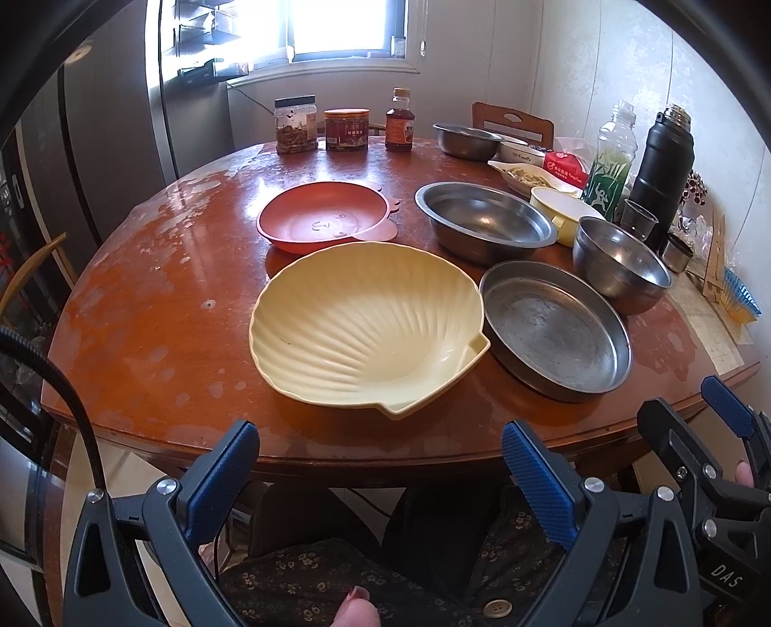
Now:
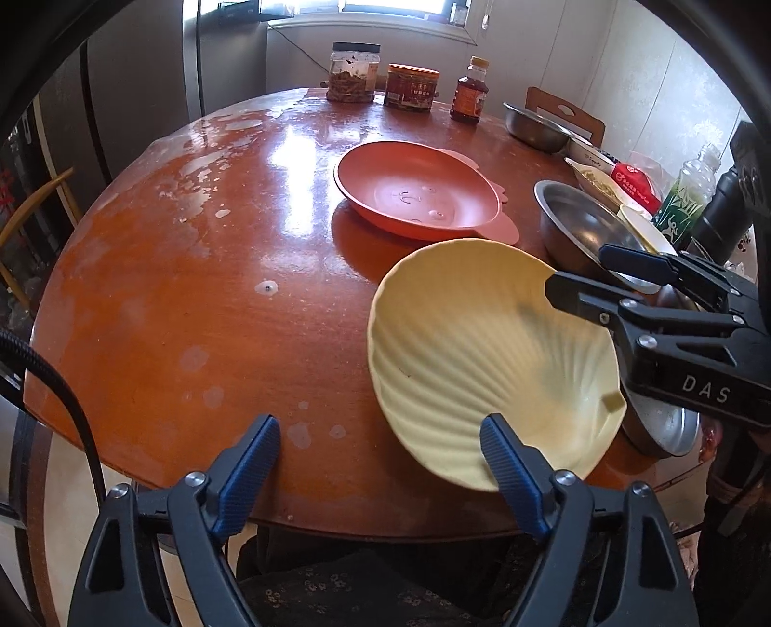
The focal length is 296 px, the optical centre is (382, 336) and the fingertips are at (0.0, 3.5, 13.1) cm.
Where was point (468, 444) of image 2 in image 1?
[332, 386]
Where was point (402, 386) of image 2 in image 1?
[282, 350]
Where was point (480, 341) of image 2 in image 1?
[350, 316]
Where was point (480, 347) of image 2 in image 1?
[349, 320]
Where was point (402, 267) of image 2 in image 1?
[284, 272]
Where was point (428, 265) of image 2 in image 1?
[306, 268]
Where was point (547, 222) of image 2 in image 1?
[429, 217]
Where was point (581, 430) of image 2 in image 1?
[445, 373]
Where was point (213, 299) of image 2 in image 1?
[172, 317]
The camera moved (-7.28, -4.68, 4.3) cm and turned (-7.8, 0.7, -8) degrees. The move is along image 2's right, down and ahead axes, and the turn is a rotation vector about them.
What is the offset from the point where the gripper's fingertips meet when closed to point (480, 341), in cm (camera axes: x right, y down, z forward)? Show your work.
Match in image 1: (350, 316)
Lens distortion: small
Corrected for the turn = (350, 316) rotated by (7.8, -0.7, 8) degrees = (352, 270)
Shift in x = 352 − 480 = -128 px
Pixels from centre = 352 − 382 = -30 px
Depth = (focal length × move right − pixels from centre × move ahead) ÷ shift = (296 × (-7.28) − (-30) × 4.3) ÷ (-128) = (-2154.88 − (-129)) ÷ (-128) = -2025.88 ÷ (-128) = 15.8 cm
Right of the camera ≈ 5.4 cm
Down from the camera ≈ 0.3 cm
Offset = (right, down, depth) − fingertips = (5.4, 0.3, 15.8) − (0.0, 3.5, 13.1) = (5.4, -3.2, 2.7) cm
Between the fingers? no
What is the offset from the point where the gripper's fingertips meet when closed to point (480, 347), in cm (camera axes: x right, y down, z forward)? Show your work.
Match in image 1: (349, 320)
Lens distortion: small
Corrected for the turn = (349, 320) rotated by (7.8, -0.7, 8) degrees = (350, 274)
Shift in x = 350 − 480 = -130 px
Pixels from centre = 350 − 382 = -32 px
Depth = (focal length × move right − pixels from centre × move ahead) ÷ shift = (296 × (-7.28) − (-32) × 4.3) ÷ (-130) = (-2154.88 − (-137.6)) ÷ (-130) = -2017.28 ÷ (-130) = 15.5 cm
Right of the camera ≈ 5.3 cm
Down from the camera ≈ 0.5 cm
Offset = (right, down, depth) − fingertips = (5.3, 0.5, 15.5) − (0.0, 3.5, 13.1) = (5.3, -3.0, 2.4) cm
Between the fingers? no
